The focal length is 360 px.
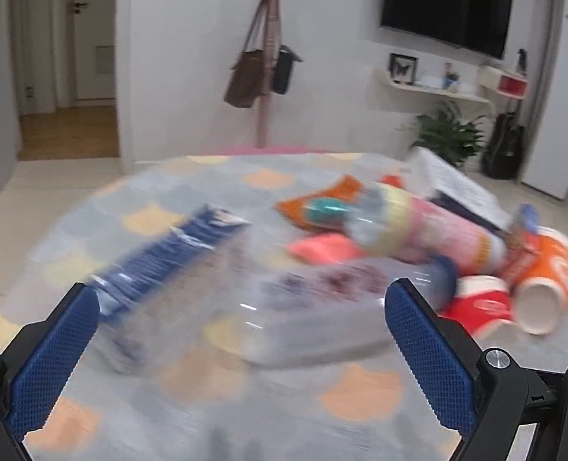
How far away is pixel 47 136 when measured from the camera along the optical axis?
82.98 inches

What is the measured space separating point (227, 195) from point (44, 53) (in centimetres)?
307.0

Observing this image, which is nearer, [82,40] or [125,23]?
[125,23]

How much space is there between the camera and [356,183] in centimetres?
40.7

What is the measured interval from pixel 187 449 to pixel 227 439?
2.4cm

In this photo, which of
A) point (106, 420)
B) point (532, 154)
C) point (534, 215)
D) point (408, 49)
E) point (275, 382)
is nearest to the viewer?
point (106, 420)

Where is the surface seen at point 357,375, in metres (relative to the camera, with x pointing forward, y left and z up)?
(0.227, -0.052, -0.100)

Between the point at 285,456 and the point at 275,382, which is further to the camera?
the point at 275,382

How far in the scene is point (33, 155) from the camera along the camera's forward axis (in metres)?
1.85

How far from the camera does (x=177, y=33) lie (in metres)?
1.46

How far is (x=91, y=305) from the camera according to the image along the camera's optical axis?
0.10 meters

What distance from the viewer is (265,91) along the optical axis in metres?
1.51

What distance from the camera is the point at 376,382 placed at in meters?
0.22

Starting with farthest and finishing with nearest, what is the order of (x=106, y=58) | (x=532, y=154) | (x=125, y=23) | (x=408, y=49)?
(x=106, y=58) > (x=532, y=154) > (x=408, y=49) > (x=125, y=23)

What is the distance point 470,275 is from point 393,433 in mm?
155

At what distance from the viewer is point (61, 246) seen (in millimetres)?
280

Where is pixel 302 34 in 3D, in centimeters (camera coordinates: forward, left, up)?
(161.7, -11.7, 98.8)

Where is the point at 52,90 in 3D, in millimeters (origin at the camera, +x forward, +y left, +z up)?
(2476, 2023, 1197)

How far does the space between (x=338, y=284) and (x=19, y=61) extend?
3292mm

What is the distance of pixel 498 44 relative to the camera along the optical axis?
6.037 feet

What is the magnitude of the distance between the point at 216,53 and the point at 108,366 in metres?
1.68

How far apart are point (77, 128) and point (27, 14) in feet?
3.93

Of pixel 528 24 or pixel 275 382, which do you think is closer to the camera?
pixel 275 382
